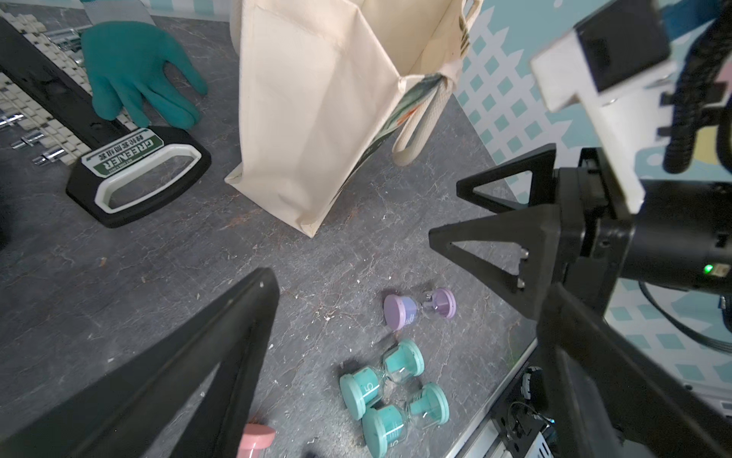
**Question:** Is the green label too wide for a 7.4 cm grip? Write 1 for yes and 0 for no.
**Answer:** 0

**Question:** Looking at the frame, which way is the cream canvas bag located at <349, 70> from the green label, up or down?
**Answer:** up

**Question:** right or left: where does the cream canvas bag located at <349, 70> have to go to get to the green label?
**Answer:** left

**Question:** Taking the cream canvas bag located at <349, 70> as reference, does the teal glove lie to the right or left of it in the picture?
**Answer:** left

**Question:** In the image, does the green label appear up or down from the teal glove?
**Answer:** down

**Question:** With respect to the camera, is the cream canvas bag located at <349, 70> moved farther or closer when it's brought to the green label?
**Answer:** farther

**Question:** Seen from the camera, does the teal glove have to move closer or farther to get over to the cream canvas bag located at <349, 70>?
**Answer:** closer

